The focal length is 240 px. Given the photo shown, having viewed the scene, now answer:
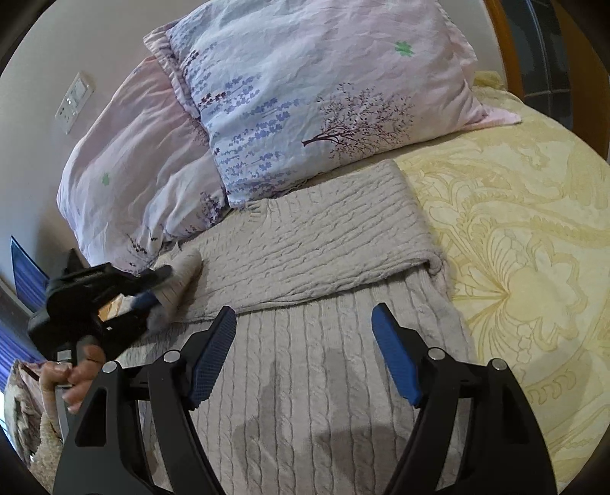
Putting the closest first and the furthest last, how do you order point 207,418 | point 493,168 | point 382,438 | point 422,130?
point 382,438, point 207,418, point 493,168, point 422,130

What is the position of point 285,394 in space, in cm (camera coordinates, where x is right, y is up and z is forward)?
(-1.3, -10.3, 14.1)

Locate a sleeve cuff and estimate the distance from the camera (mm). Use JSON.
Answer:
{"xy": [183, 278], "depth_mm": 256}

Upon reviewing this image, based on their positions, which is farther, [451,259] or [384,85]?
[384,85]

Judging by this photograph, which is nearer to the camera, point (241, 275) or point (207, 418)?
point (207, 418)

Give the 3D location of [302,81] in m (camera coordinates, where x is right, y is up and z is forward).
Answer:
(-0.002, 0.188, 0.219)

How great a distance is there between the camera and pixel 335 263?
7.56 inches

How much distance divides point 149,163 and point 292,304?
33.2 cm

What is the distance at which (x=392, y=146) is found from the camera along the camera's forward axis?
0.852 feet

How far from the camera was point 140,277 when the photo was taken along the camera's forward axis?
19.1cm

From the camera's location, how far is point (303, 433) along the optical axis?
11.6 centimetres

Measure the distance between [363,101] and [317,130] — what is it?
0.213 feet

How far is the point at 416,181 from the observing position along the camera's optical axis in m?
0.218

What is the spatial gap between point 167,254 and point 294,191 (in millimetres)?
276

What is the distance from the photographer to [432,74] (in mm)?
190

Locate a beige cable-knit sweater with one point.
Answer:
[305, 247]

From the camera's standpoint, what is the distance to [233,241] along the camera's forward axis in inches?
12.00

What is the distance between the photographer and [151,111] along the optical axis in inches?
10.68

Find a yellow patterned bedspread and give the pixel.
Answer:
[526, 247]

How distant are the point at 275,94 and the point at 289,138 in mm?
59
